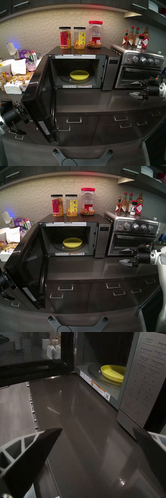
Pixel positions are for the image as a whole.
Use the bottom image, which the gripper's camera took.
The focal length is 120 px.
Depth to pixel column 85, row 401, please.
Roughly 43.1 cm.

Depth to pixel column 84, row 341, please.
Roughly 53.6 cm.

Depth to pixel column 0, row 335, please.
Roughly 39.9 cm.

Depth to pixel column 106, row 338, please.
Roughly 56.9 cm.

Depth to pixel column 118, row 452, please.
Roughly 27.7 cm.

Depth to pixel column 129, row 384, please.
Roughly 25.9 cm.

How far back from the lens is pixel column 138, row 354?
Roughly 21.2 cm.

